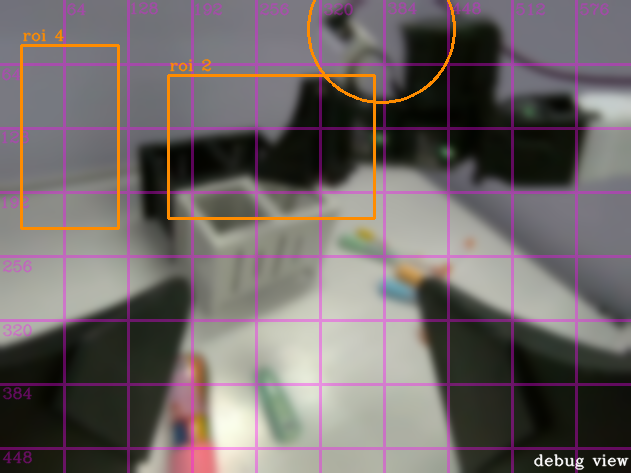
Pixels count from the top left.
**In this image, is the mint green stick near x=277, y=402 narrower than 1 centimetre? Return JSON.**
{"result": false}

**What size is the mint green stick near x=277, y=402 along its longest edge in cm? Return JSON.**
{"result_cm": 8.7}

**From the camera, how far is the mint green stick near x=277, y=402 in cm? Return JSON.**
{"result_cm": 42.9}

